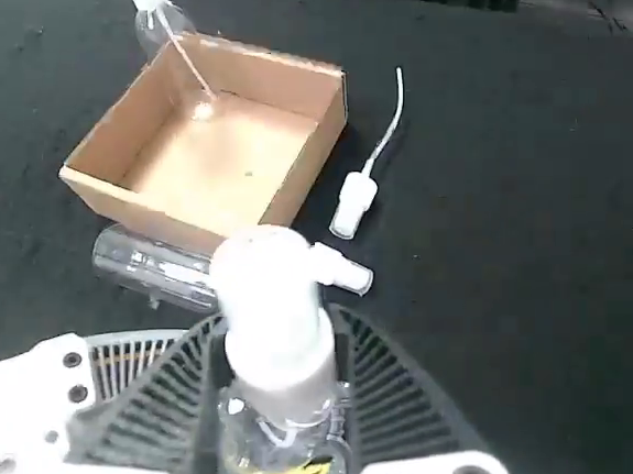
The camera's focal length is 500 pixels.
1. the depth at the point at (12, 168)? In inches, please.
15.5 inches.
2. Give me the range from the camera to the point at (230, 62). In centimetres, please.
38.3 centimetres.
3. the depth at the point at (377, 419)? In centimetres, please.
9.0 centimetres.
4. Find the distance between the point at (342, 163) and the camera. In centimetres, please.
36.1 centimetres.
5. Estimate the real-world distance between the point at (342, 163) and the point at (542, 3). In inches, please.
51.4 inches.
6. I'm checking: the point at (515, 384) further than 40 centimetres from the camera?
No.
